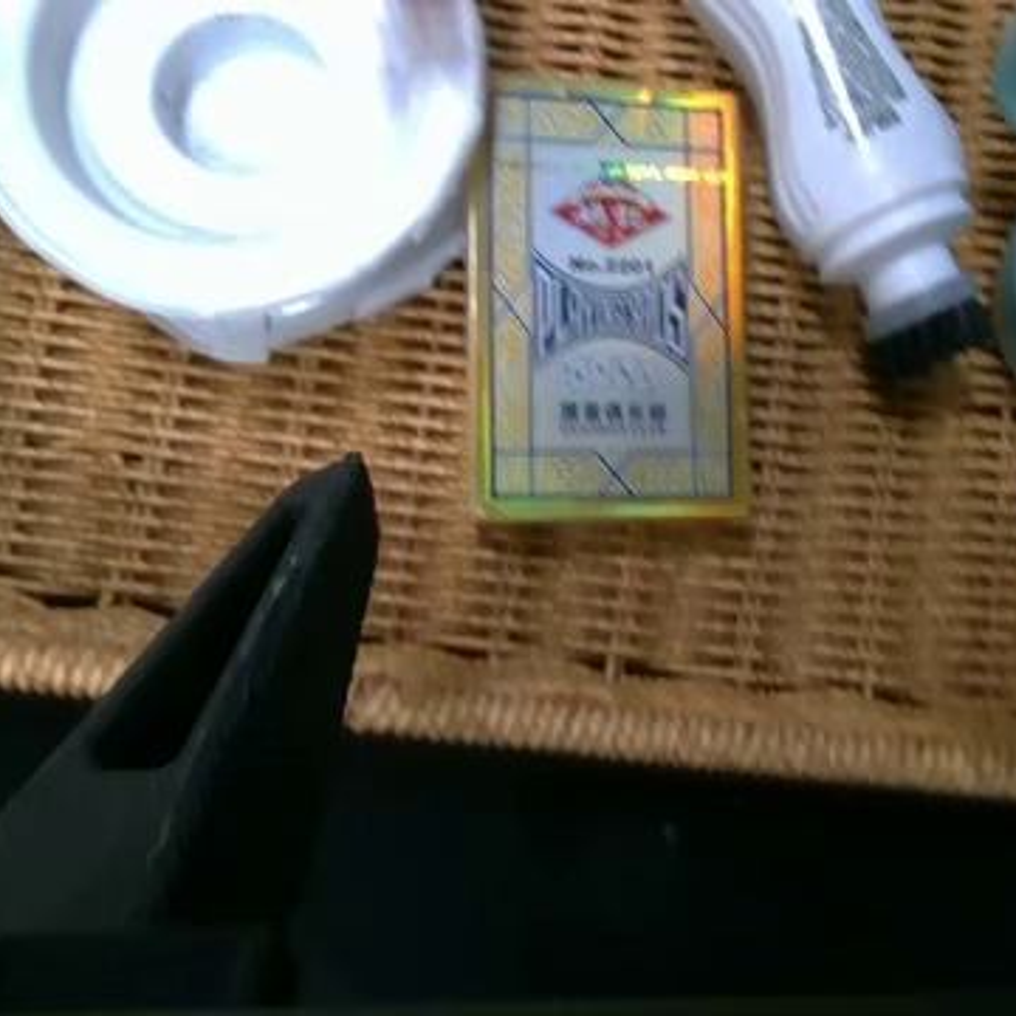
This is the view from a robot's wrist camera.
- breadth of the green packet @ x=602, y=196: 6.0 cm.
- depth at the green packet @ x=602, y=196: 20.4 cm.
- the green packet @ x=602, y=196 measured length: 9.8 cm.
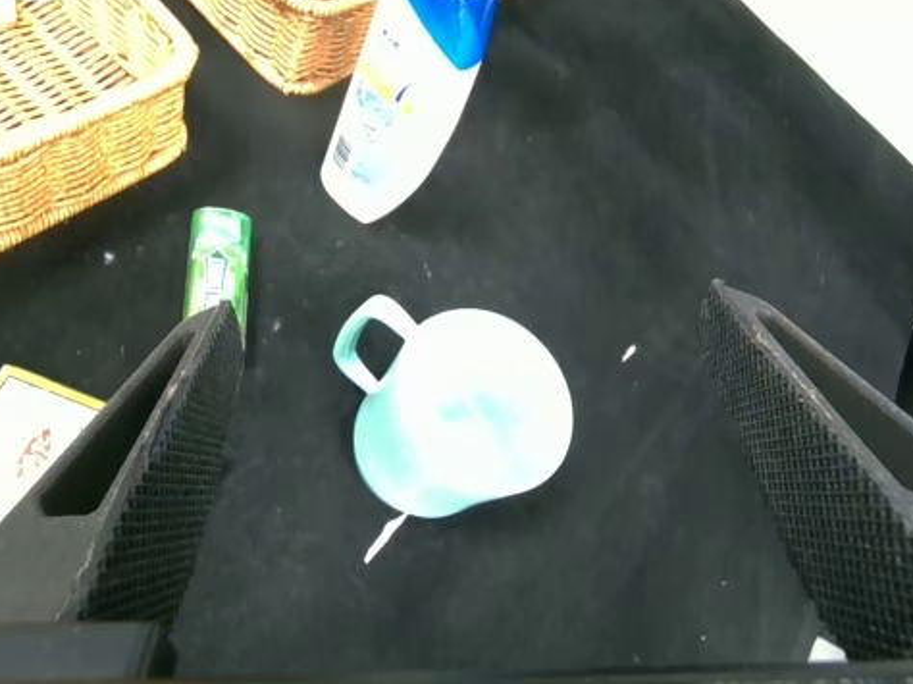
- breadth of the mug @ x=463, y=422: 9.6 cm.
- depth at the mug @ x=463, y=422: 24.4 cm.
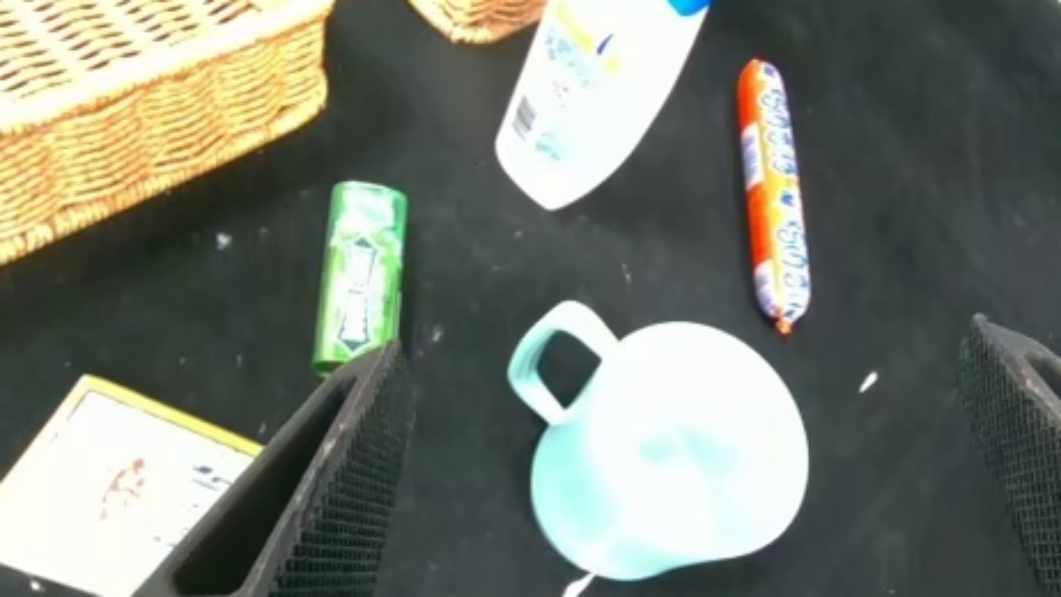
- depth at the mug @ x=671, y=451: 23.3 cm.
